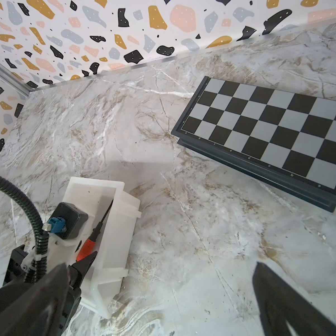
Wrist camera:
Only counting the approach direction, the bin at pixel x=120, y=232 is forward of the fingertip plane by 6.3 inches.
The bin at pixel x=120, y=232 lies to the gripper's left.
